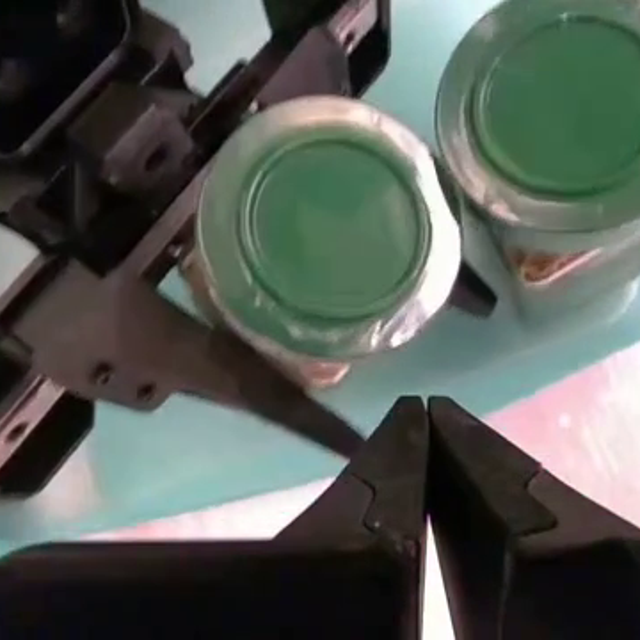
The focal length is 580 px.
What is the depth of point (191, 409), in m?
0.24
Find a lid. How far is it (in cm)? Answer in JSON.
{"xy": [580, 104], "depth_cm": 10.0}
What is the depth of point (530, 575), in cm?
5.4
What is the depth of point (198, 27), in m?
0.28
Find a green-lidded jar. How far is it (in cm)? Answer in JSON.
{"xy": [326, 258], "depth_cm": 11.0}
